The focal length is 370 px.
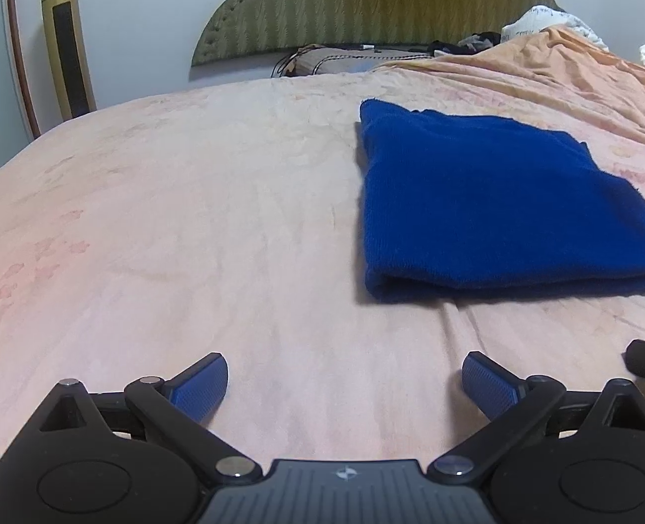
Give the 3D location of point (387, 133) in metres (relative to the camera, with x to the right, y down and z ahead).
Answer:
(0.052, -0.103, 0.283)

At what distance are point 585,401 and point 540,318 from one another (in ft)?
0.34

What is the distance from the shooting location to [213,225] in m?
0.25

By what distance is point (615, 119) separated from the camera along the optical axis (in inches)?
16.04

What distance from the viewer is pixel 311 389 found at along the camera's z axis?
5.89 inches

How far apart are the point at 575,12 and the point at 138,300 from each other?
2506 millimetres

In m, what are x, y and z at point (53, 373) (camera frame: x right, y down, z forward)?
(-0.144, 0.058, 0.153)

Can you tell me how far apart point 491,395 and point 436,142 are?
0.21 meters

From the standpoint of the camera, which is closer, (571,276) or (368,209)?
(571,276)

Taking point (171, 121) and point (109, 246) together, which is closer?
point (109, 246)

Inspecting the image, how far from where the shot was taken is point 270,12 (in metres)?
1.19

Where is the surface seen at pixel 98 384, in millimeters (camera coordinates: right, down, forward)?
(-110, 58, 150)

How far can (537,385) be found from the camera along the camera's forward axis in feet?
0.28

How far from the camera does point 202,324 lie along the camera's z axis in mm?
181

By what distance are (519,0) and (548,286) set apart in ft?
6.42

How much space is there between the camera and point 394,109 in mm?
354

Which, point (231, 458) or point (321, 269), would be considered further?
point (321, 269)

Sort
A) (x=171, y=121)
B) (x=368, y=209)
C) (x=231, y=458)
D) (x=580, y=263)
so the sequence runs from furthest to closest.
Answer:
(x=171, y=121) → (x=368, y=209) → (x=580, y=263) → (x=231, y=458)

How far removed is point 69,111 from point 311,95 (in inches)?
39.68

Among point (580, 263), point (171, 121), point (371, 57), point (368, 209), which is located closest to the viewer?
point (580, 263)

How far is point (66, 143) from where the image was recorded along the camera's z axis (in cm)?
49.2

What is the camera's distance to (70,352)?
0.17m

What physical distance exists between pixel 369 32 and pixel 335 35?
0.495ft
